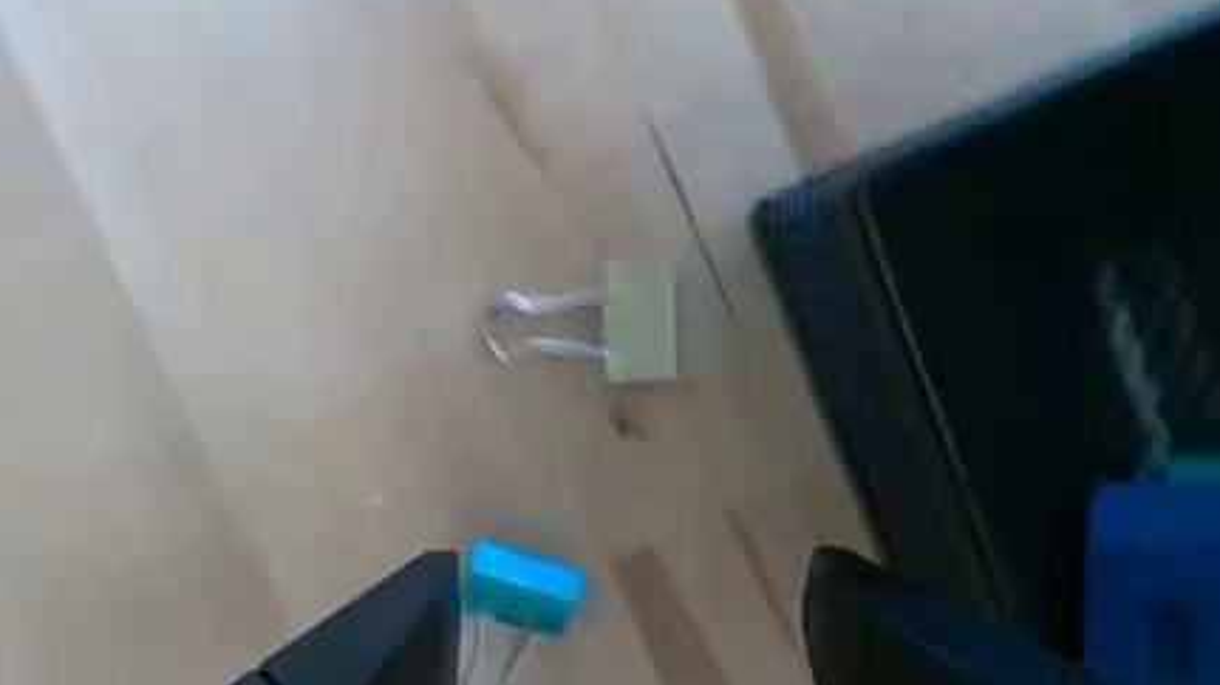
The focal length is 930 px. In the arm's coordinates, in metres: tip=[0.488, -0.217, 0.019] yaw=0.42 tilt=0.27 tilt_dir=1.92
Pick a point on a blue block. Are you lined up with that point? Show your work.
Blue block: at (1176, 590)
Where the gripper would land: (634, 557)
Gap right in the image ≈ 0.069 m
Gap up in the image ≈ -0.001 m
Image right, in the arm's axes = (cos(yaw), sin(yaw)) = (cos(0.42), sin(0.42)) = (0.913, 0.408)
Image up, in the arm's axes = (-sin(yaw), cos(yaw)) = (-0.408, 0.913)
Move = gap right × image right + gap up × image up = 0.069 × (0.913, 0.408) + (-0.001) × (-0.408, 0.913) = (0.063, 0.027) m
Goal = tip + move = (0.488, -0.217) + (0.063, 0.027) = (0.551, -0.190) m
Distance to move = √(0.063² + 0.027²) = 0.069 m
Lined up (within 0.02 m)? 0.069 ≥ 0.02, so no
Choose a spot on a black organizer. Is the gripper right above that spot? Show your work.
Black organizer: at (1108, 346)
Where the gripper would land: (634, 557)
Gap right in the image ≈ 0.064 m
Gap up in the image ≈ 0.030 m
Image right, in the arm's axes = (cos(yaw), sin(yaw)) = (cos(0.42), sin(0.42)) = (0.913, 0.408)
Image up, in the arm's axes = (-sin(yaw), cos(yaw)) = (-0.408, 0.913)
Move = gap right × image right + gap up × image up = 0.064 × (0.913, 0.408) + 0.030 × (-0.408, 0.913) = (0.046, 0.054) m
Goal = tip + move = (0.488, -0.217) + (0.046, 0.054) = (0.534, -0.163) m
Distance to move = √(0.046² + 0.054²) = 0.071 m
Lined up (within 0.02 m)? 0.071 ≥ 0.02, so no
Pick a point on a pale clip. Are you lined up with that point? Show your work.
Pale clip: at (612, 324)
Where the gripper would land: (634, 557)
Gap right in the image ≈ -0.003 m
Gap up in the image ≈ 0.032 m
Image right, in the arm's axes = (cos(yaw), sin(yaw)) = (cos(0.42), sin(0.42)) = (0.913, 0.408)
Image up, in the arm's axes = (-sin(yaw), cos(yaw)) = (-0.408, 0.913)
Move = gap right × image right + gap up × image up = -0.003 × (0.913, 0.408) + 0.032 × (-0.408, 0.913) = (-0.016, 0.028) m
Goal = tip + move = (0.488, -0.217) + (-0.016, 0.028) = (0.472, -0.189) m
Distance to move = √((-0.016)² + 0.028²) = 0.032 m
Lined up (within 0.02 m)? 0.032 ≥ 0.02, so no
